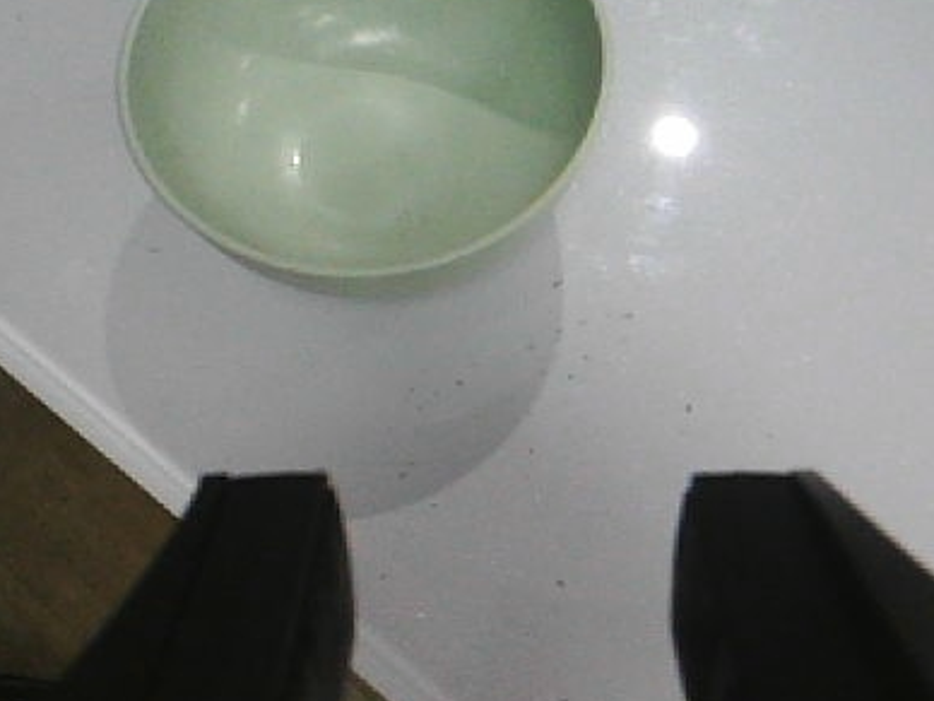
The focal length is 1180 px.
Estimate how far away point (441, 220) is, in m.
0.356
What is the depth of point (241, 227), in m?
0.341
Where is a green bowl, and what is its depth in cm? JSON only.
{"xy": [364, 61], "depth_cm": 38.3}
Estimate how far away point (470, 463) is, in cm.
33.4
